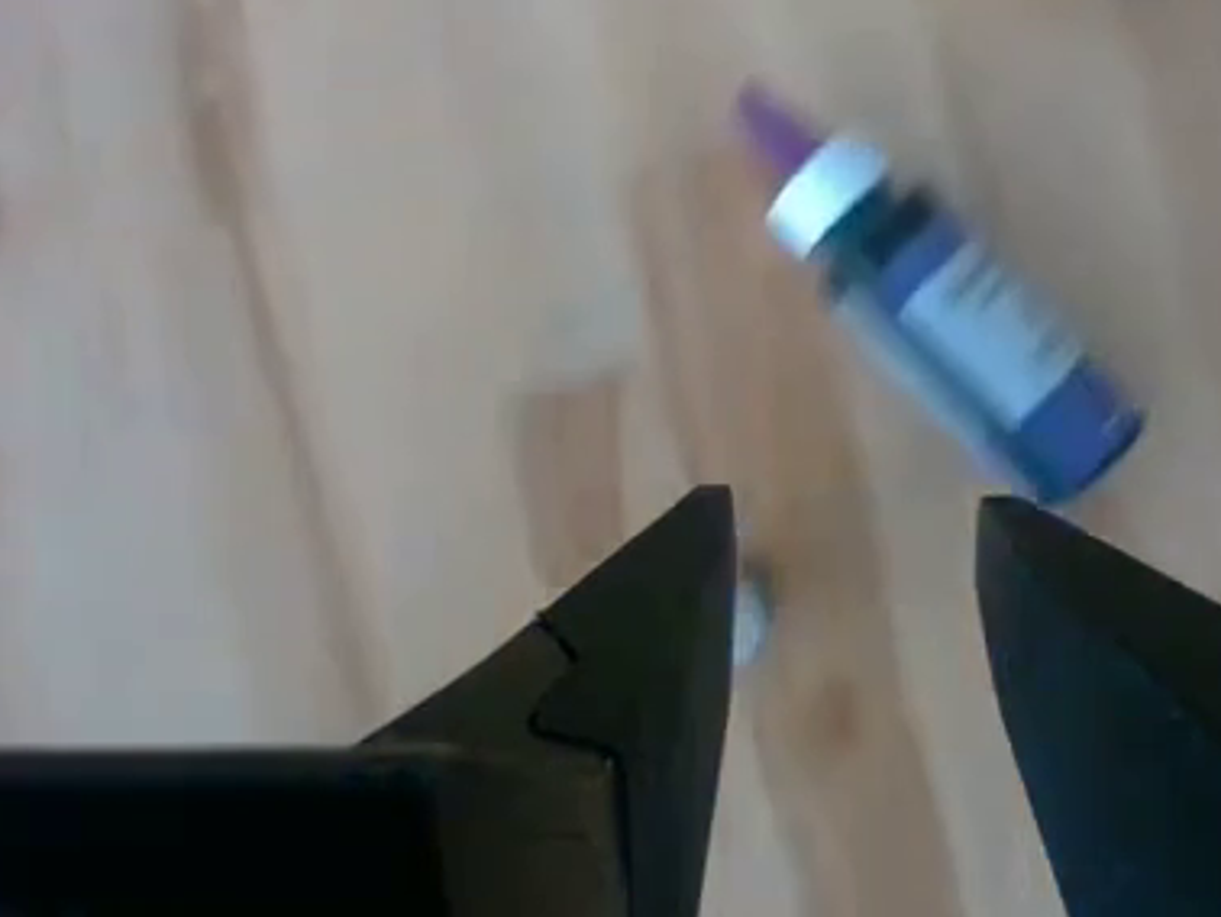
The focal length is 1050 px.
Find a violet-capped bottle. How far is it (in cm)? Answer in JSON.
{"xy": [957, 334], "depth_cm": 23.1}
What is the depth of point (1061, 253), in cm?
26.4
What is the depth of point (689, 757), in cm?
8.0
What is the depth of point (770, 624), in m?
0.269
